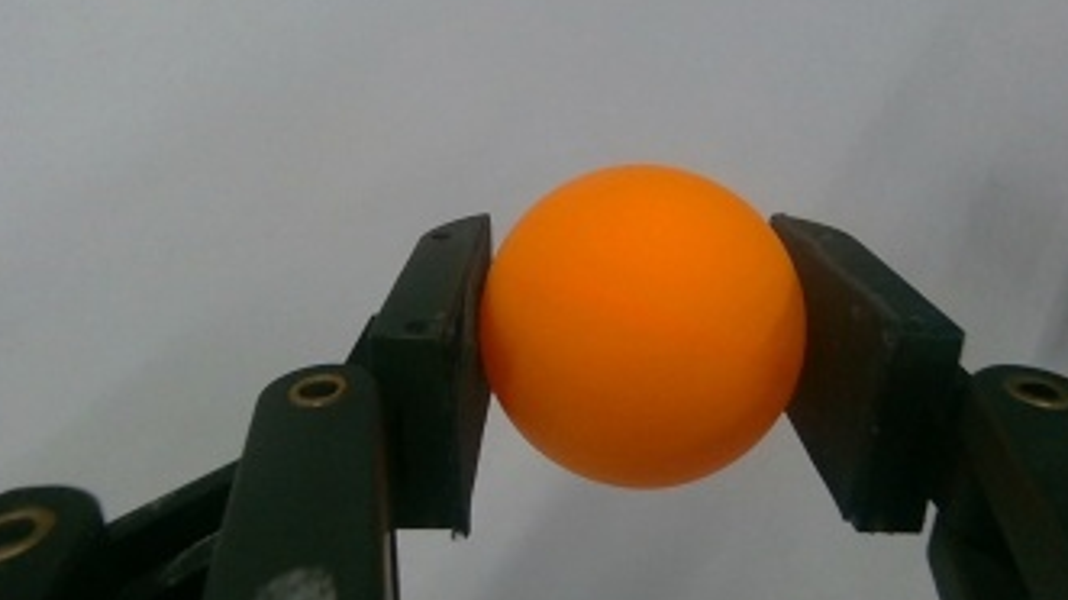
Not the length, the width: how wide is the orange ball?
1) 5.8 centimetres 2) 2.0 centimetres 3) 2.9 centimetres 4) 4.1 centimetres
4
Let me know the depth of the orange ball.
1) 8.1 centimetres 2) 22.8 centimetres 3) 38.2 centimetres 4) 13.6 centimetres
1
